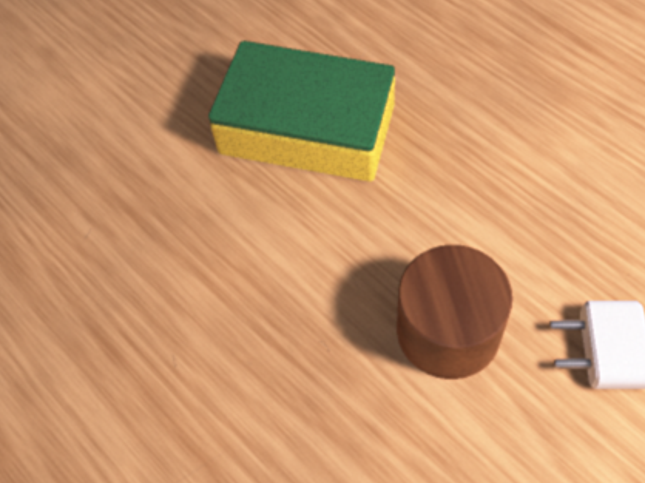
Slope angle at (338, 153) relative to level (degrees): 89
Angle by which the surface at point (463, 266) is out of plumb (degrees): 90
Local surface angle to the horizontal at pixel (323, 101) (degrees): 0
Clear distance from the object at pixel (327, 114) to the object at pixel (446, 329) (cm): 6.7
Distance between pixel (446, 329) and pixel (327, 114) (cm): 13.2
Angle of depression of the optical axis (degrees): 60
